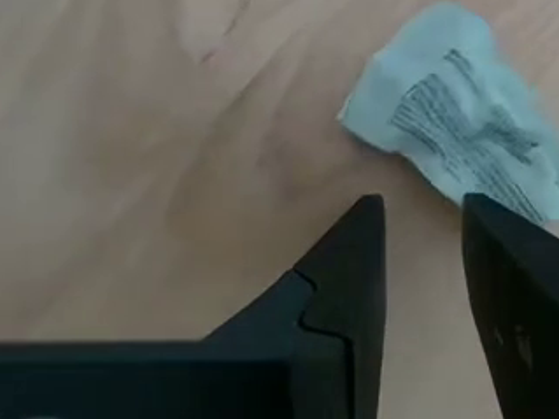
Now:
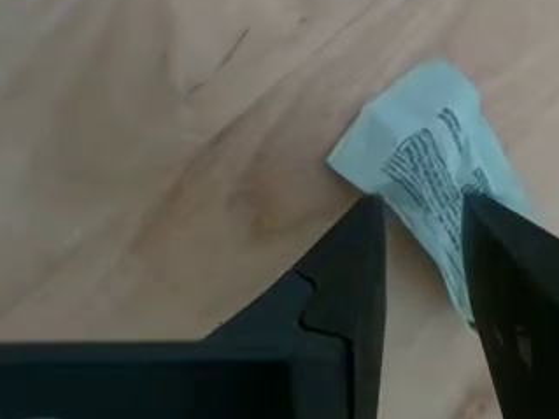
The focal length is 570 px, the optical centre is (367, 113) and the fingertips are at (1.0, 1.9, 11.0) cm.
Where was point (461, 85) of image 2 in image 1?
[469, 22]
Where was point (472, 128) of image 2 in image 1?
[485, 65]
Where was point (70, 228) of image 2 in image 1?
[107, 207]
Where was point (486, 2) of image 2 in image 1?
out of view
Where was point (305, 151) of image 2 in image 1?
[321, 106]
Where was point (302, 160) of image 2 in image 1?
[319, 115]
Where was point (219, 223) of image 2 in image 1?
[251, 185]
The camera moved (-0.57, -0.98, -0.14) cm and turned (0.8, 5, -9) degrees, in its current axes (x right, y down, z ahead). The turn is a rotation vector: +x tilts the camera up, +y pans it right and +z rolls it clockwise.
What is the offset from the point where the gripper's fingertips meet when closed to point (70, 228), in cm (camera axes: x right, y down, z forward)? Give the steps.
Same point in image 1: (107, 207)
Lens distortion: small
With the camera's turn undone = (107, 207) rotated by (-0.8, -5, 9) degrees = (31, 172)
Parallax in y = 172 - 228 = -56 px
Pixels from centre = 172 - 113 = 59 px
Depth = (focal length * move down - pixels from centre * move ahead) / parallax = (570 * (-0.98) - 59 * (-0.14)) / (-56) = (-558.6 - (-8.26)) / (-56) = -550.34 / (-56) = 9.8 cm
Right of the camera = (x - centre x) * depth / focal length = (70 - 367) * 9.8 / 570 = -5.1 cm
Down from the camera = (y - centre y) * depth / focal length = (228 - 113) * 9.8 / 570 = 2.0 cm
From the fingertips = (right, down, depth) - fingertips = (-5.1, 2.0, 9.8) - (1.0, 1.9, 11.0) = (-6.1, 0.1, -1.2) cm
Is that point where the fingertips would close? no
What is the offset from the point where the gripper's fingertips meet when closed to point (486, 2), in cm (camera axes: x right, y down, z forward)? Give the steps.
Same point in image 1: out of view, so can't triangulate
Estimated depth ≈ 13.6 cm
Right of the camera = (x - centre x) * depth / focal length = (486 - 367) * 13.6 / 570 = 2.8 cm
Down from the camera = (y - centre y) * depth / focal length = (2 - 113) * 13.6 / 570 = -2.6 cm
From the fingertips = (right, down, depth) - fingertips = (2.8, -2.6, 13.6) - (1.0, 1.9, 11.0) = (1.8, -4.5, 2.6) cm
Is that point where the fingertips would close? no
